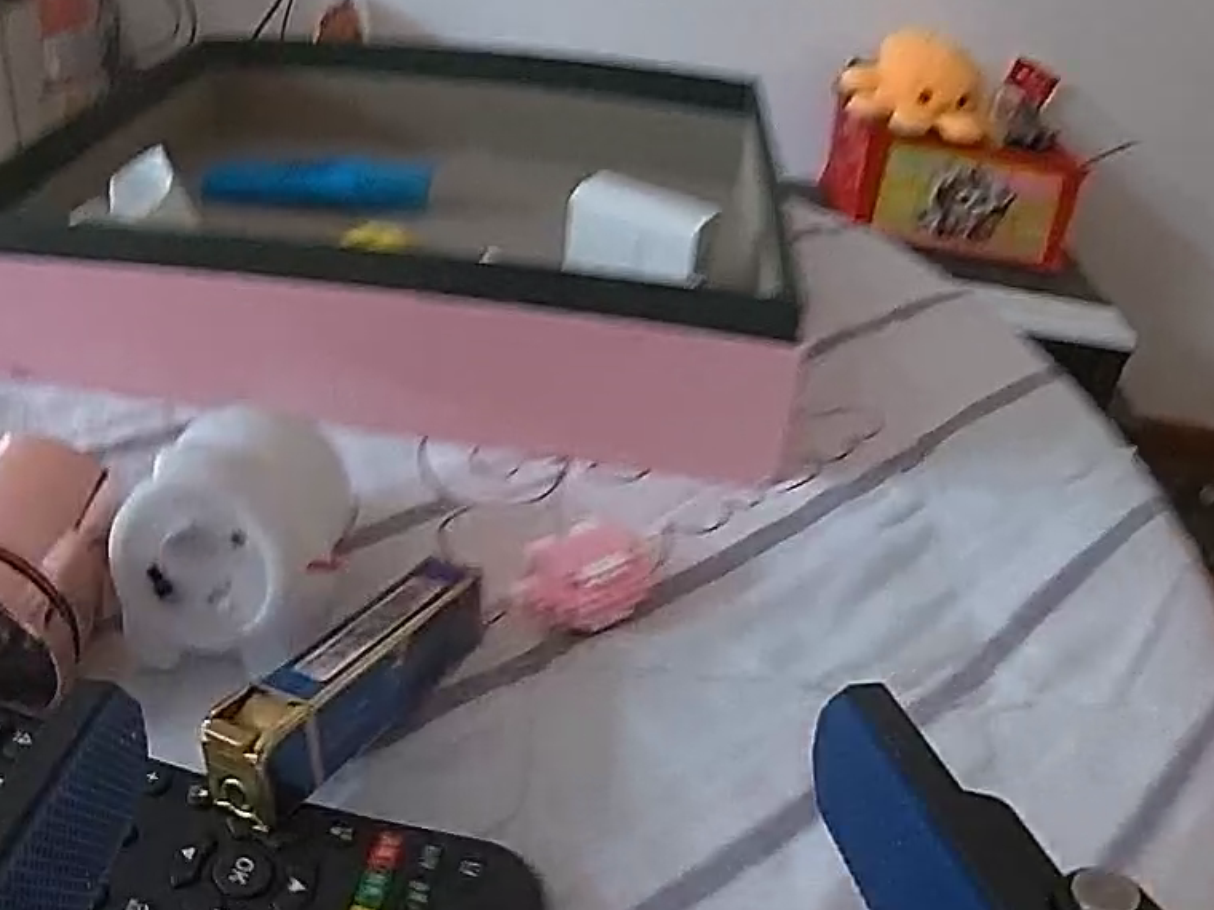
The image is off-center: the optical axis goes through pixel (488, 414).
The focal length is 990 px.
Estimate where the pink trinket is relative to the camera in 3D, returning x, y, z in cm with axes x right, y down, z forward.
[2.6, 3.1, 22.1]
Relative to the camera, where is the blue-and-gold pack? Axes are x right, y down, z forward; units are cm.
[-2.4, 4.6, 18.4]
Give me the signed offset of the orange plush toy from the camera along each of the axes x right, y down, z forward, in cm.
[56.0, -43.3, 108.0]
What translation vector, in cm, points from the camera to the black remote? Axes: x right, y down, z forward.
[-2.7, 8.2, 15.8]
